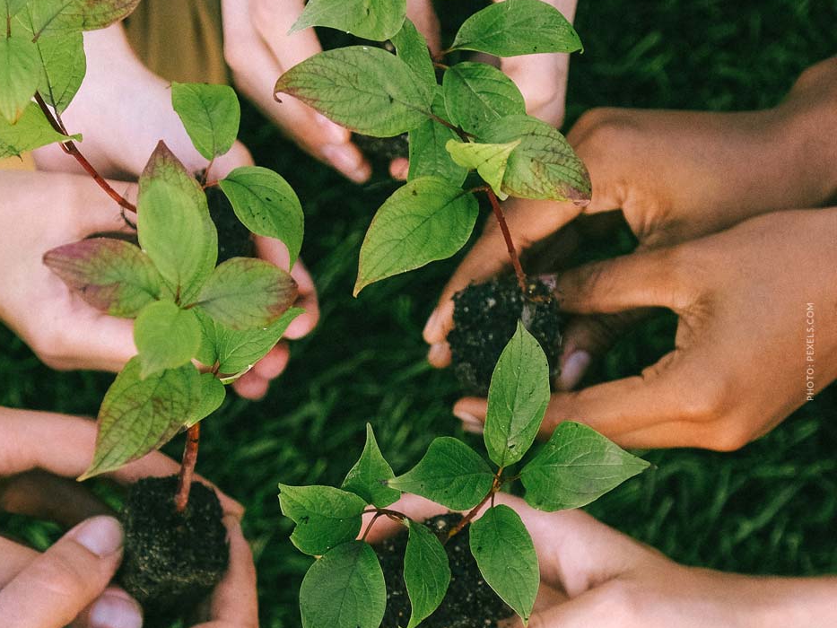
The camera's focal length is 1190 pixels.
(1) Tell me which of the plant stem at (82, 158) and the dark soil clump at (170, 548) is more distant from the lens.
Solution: The dark soil clump.
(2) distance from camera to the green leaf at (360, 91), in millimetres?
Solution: 385 mm.
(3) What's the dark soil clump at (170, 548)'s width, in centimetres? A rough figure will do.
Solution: 4 cm.
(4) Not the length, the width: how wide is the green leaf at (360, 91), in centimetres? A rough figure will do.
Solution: 3 cm.
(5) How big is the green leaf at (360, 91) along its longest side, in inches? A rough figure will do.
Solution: 2 in.
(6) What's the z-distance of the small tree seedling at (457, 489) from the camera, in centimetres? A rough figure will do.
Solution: 39 cm.
